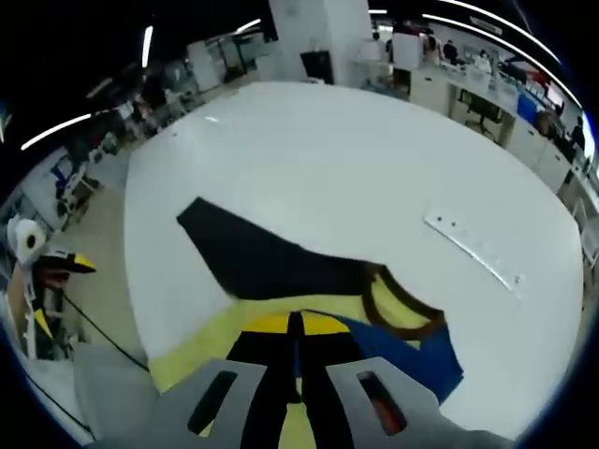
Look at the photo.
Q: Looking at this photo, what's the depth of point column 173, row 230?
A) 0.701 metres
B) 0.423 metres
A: B) 0.423 metres
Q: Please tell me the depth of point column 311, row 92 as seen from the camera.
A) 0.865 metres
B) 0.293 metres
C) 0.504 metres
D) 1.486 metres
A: A) 0.865 metres
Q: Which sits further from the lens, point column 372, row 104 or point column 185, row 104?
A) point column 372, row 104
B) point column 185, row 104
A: B) point column 185, row 104
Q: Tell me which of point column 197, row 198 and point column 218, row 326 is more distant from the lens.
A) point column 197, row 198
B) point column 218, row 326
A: A) point column 197, row 198
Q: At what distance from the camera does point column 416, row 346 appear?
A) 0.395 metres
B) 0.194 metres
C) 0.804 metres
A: B) 0.194 metres
